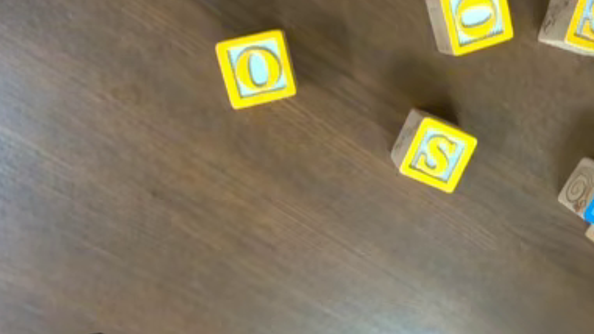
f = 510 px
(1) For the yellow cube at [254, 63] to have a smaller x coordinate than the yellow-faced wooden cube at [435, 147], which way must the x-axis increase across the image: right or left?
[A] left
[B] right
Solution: B
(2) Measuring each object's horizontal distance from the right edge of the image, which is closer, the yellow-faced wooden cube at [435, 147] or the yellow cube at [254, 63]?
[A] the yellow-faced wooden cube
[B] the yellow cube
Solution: A
